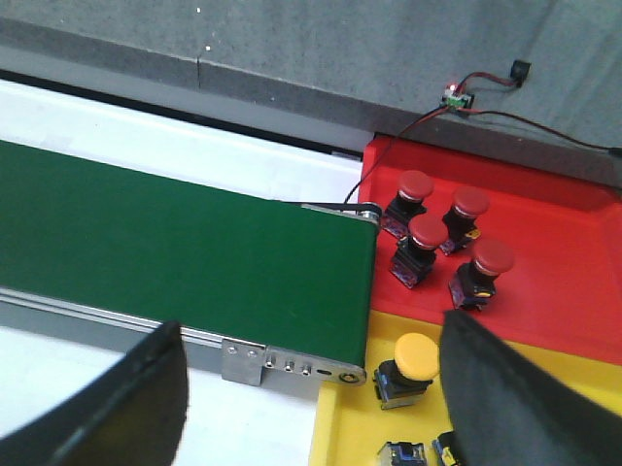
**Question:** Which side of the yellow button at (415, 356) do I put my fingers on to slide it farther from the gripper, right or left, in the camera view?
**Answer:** Left

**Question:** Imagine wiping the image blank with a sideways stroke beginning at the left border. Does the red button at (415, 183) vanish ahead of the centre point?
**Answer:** No

